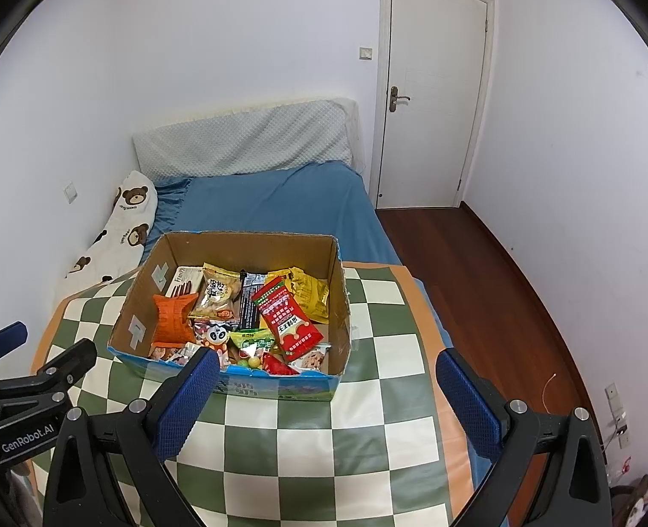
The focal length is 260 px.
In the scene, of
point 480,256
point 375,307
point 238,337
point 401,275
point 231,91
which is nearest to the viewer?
point 238,337

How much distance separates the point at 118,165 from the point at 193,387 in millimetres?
1748

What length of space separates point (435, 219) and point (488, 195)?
1.617ft

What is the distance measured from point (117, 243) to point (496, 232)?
7.963 ft

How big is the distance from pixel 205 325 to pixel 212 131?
144.5cm

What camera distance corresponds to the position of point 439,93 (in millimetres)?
1377

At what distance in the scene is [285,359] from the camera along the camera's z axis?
1.131ft

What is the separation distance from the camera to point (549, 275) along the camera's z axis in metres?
1.199

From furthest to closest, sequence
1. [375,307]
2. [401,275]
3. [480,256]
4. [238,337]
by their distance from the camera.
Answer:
1. [480,256]
2. [401,275]
3. [375,307]
4. [238,337]

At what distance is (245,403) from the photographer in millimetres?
329

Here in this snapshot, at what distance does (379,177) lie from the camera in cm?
184.4

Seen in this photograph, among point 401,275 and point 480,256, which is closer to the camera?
point 401,275

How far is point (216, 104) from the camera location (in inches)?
51.33

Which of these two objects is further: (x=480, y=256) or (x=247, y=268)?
(x=480, y=256)

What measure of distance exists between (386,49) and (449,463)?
1.832 meters

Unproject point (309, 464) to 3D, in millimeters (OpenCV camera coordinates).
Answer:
(-20, 269, 278)

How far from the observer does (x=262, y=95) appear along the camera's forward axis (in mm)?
1323

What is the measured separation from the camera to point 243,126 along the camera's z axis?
1.391 meters

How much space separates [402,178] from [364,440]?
187.7 cm

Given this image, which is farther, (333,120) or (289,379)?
(333,120)

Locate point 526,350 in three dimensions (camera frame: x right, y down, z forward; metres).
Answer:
(1.168, 0.486, 1.123)

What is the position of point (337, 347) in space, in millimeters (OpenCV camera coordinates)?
(18, 114, 347)

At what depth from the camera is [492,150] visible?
1516 millimetres
